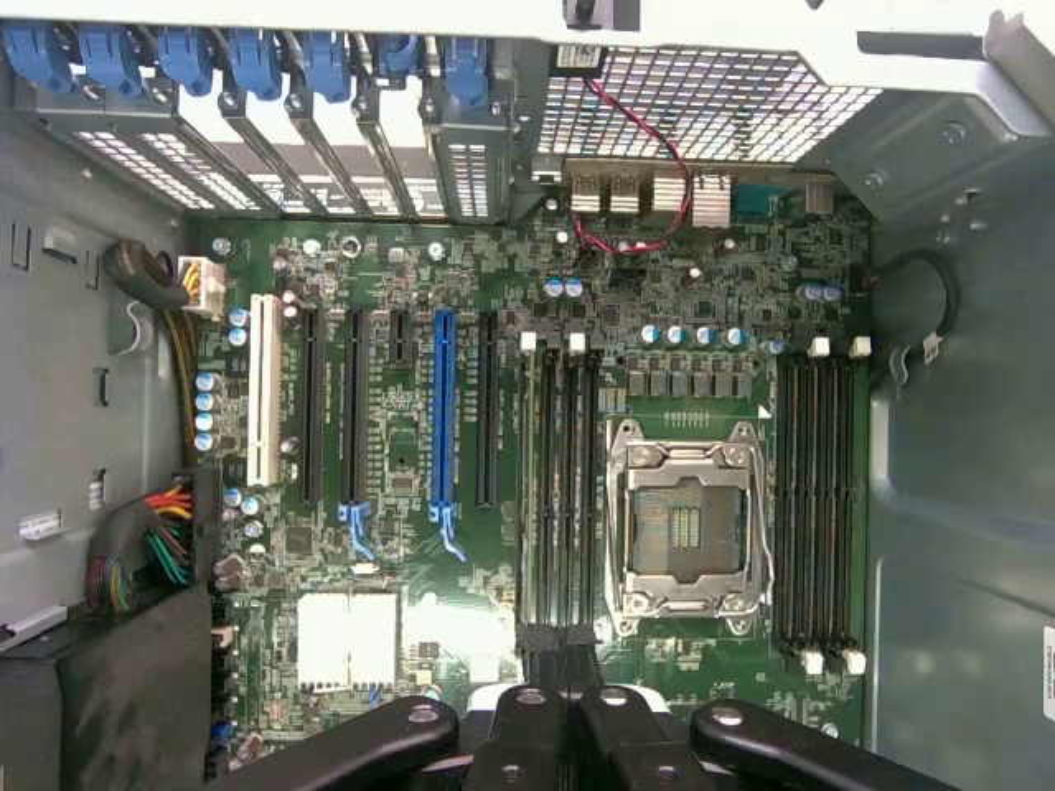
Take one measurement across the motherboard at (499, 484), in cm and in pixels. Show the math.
Actual size ≈ 30.8 cm
Opposite edges: (225, 493), (866, 474)
Apparent size = sqrt((866 - 225)^2 + (493 - 474)^2) = 641 px
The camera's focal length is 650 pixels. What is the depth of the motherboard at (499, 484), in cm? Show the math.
Distance from the camera = focal length * actual size / apparent size = 650 * 30.8 / 641 = 31.2 cm
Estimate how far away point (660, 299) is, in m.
0.32
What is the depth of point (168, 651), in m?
0.24
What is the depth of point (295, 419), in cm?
30.7
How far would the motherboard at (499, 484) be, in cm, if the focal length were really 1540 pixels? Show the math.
Distance from the camera = focal length * actual size / apparent size = 1540 * 30.8 / 641 = 74.0 cm
